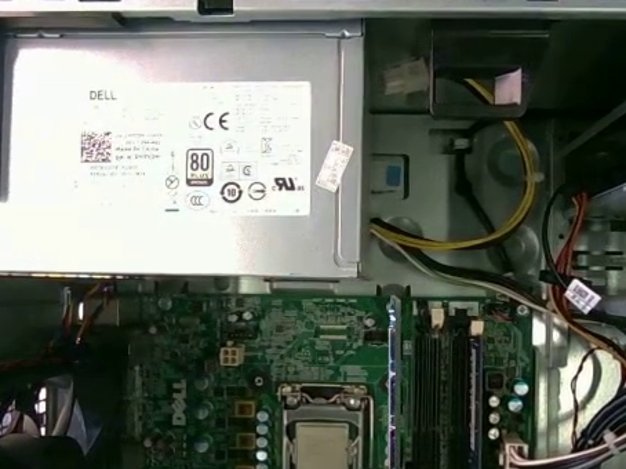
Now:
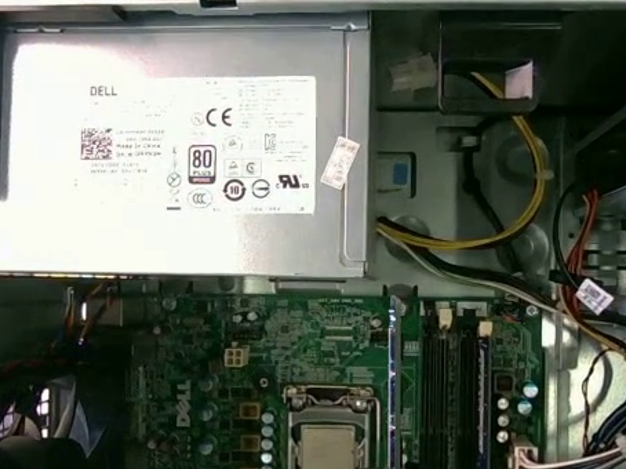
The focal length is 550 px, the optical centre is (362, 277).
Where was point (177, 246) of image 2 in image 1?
[175, 247]
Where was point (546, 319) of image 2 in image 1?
[537, 318]
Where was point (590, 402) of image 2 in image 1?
[579, 399]
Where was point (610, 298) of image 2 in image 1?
[597, 298]
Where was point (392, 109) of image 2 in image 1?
[385, 112]
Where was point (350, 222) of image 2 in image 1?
[344, 224]
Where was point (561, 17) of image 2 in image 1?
[549, 25]
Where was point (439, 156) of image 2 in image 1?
[431, 158]
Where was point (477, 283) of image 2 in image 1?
[469, 283]
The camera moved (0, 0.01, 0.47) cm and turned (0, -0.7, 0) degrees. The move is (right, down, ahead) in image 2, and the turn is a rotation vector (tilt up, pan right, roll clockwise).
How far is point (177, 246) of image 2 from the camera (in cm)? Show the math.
In image 1: (175, 247)
Lens distortion: small
Corrected for the turn = (175, 247) rotated by (0, 0.7, 0) degrees = (182, 247)
Disparity in x = 182 - 177 = 5 px, too small to triangulate
Estimated depth ~ 16.9 cm
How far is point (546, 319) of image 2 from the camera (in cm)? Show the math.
In image 1: (537, 318)
Lens distortion: small
Corrected for the turn = (537, 318) rotated by (0, 0.7, 0) degrees = (544, 318)
Disparity in x = 544 - 546 = -2 px, too small to triangulate
Estimated depth ~ 30.9 cm
